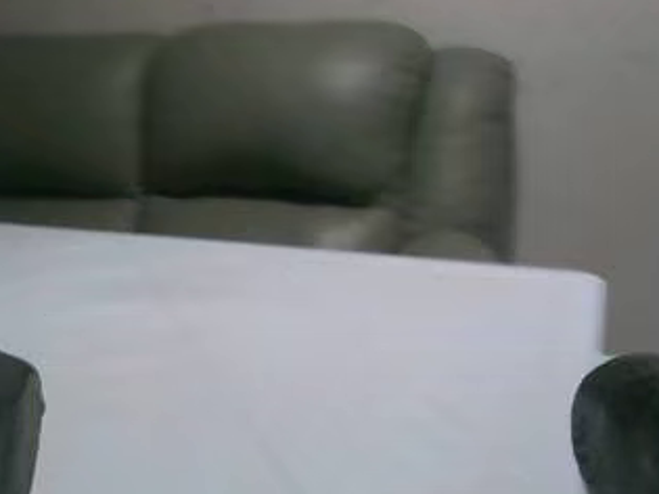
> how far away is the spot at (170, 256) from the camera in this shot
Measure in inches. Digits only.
32.6
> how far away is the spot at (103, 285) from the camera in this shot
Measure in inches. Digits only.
29.6
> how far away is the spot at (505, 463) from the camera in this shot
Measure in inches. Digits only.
15.4
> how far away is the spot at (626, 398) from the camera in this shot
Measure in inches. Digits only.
3.7
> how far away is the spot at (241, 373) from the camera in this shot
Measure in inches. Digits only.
19.6
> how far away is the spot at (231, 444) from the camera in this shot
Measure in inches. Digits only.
15.9
